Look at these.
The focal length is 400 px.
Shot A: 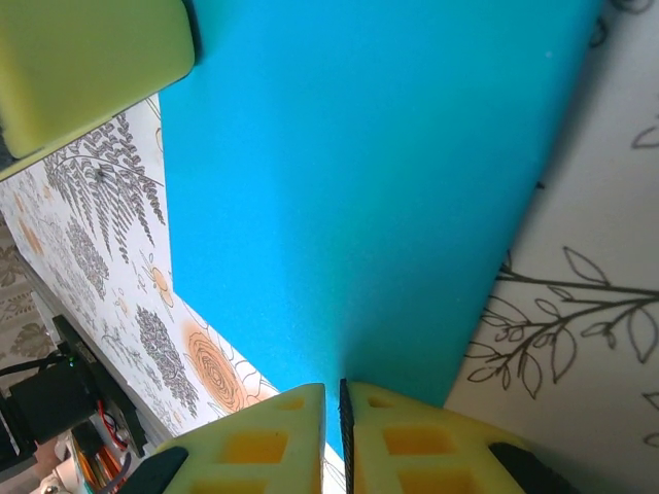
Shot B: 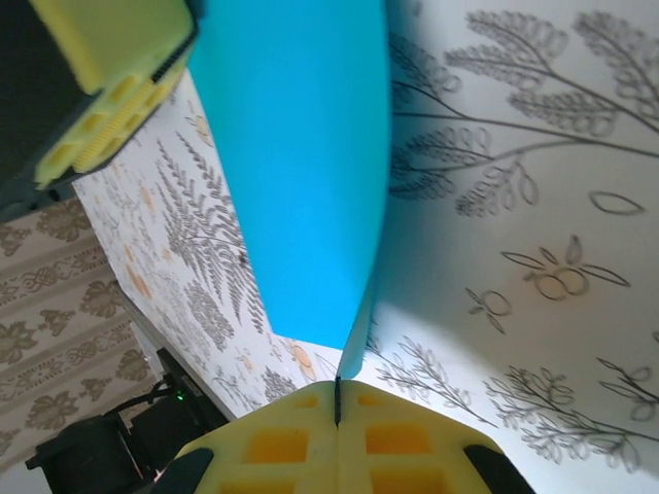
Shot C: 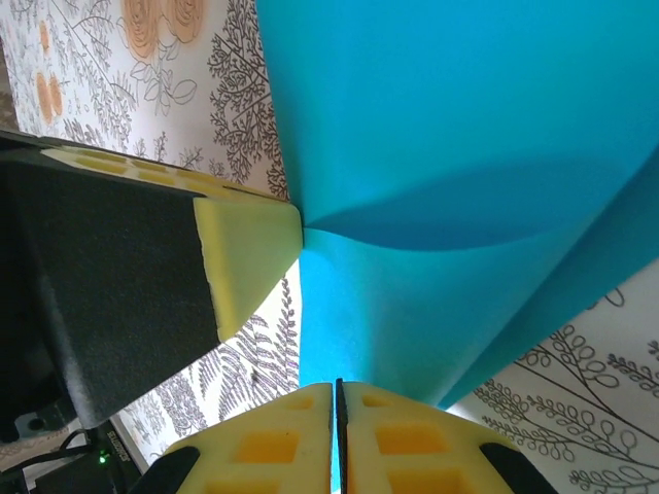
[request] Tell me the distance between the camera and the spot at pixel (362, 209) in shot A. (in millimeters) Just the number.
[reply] 69
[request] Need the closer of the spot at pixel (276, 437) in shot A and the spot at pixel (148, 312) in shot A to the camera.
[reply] spot at pixel (276, 437) in shot A
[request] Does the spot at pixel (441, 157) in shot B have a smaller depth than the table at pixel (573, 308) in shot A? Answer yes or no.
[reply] no
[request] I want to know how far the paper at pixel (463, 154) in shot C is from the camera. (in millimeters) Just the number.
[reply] 78
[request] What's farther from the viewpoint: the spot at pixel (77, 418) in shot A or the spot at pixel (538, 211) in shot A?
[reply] spot at pixel (77, 418) in shot A
